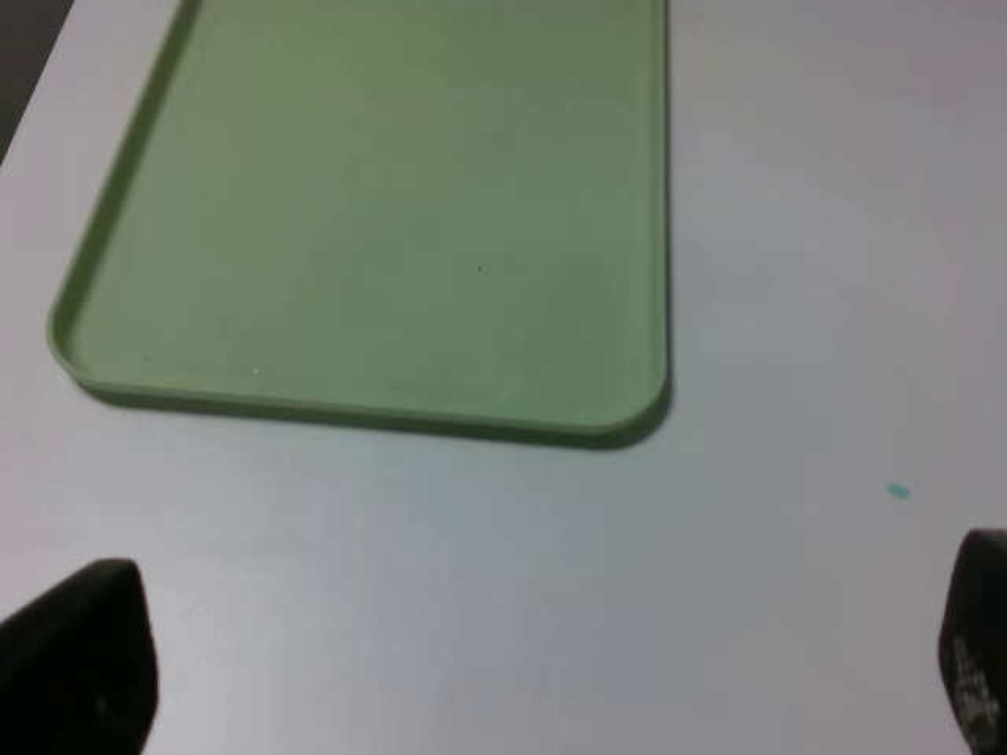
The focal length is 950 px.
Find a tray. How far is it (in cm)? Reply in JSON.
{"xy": [383, 213], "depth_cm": 44.7}
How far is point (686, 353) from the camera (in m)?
0.412
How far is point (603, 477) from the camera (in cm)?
37.9
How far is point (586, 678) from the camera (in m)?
0.336
